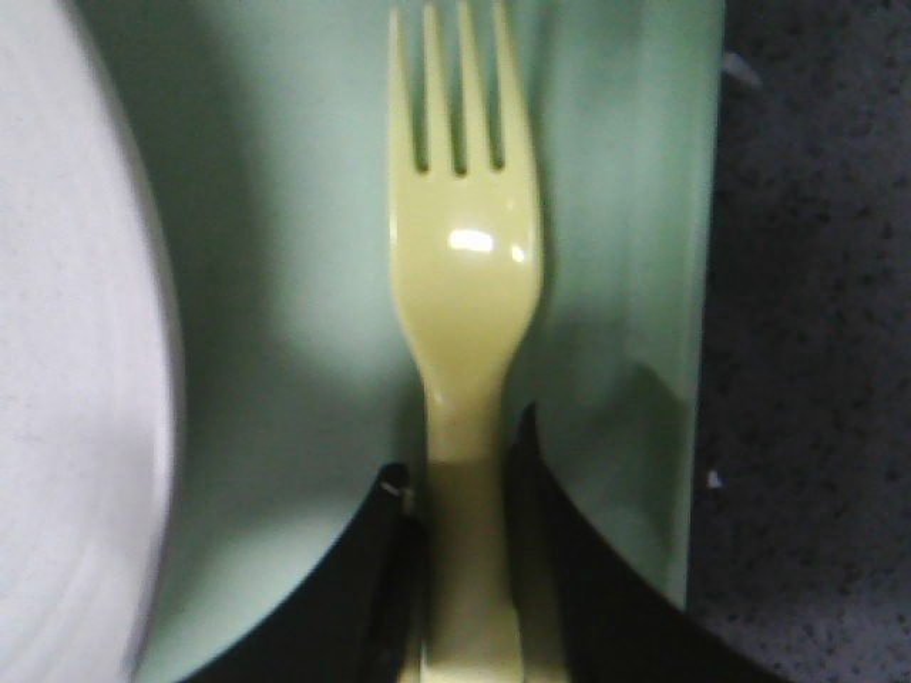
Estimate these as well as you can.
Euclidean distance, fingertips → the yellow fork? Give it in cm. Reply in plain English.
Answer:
Distance from the fingertips to the yellow fork: 4.8 cm.
